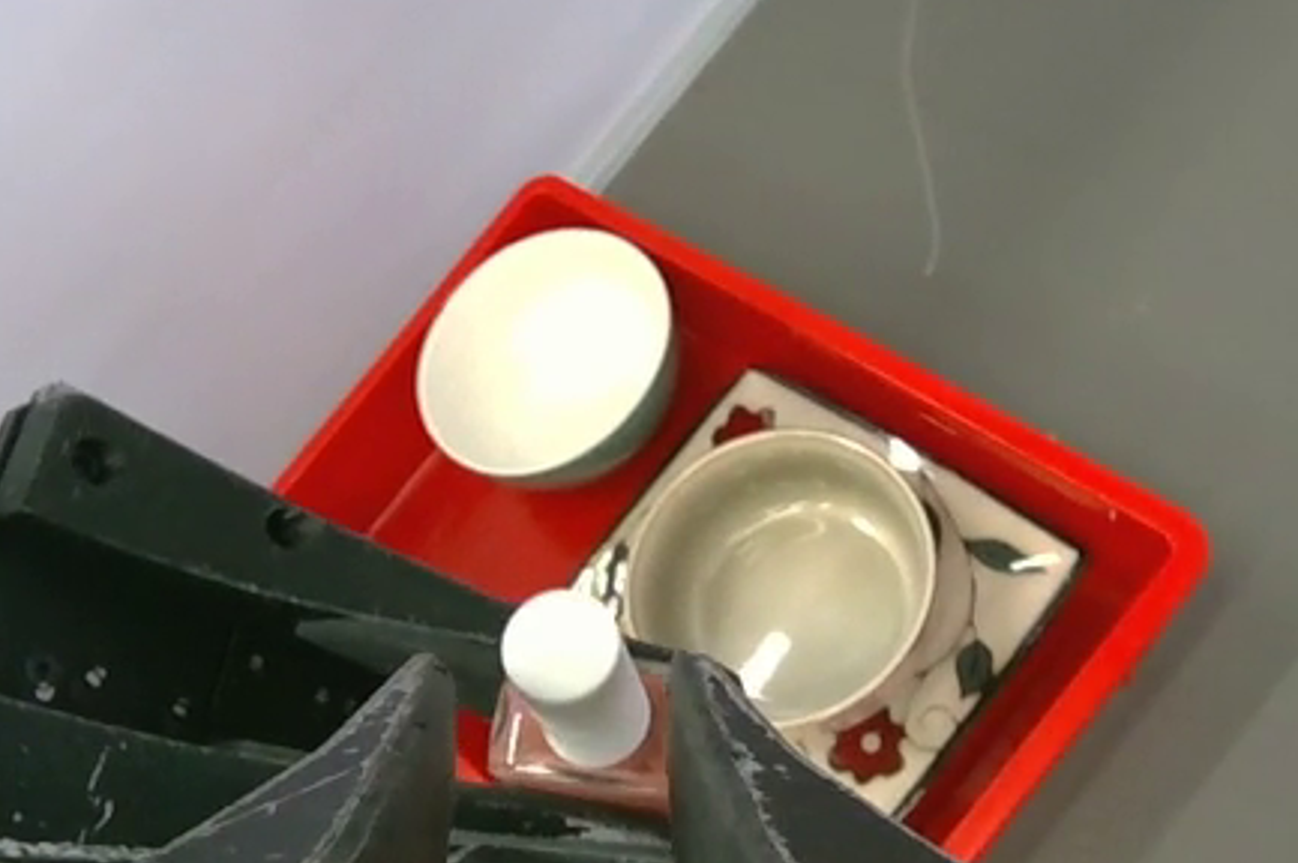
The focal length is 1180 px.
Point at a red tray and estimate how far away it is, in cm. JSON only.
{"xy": [367, 474], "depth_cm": 72.1}
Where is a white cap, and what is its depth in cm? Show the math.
Location: (568, 657)
Edges: (526, 701), (628, 656)
Size in pixels = √((628 − 526)² + (701 − 656)²) = 111 px
Real size ≈ 1.5 cm
Depth = focal length × real size ÷ size in pixels = 1180 × 1.5 ÷ 111 = 15.9 cm
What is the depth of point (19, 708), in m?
0.170
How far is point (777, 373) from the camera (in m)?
0.636
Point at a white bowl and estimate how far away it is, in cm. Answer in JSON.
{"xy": [547, 364], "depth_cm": 65.8}
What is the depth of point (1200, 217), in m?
0.608
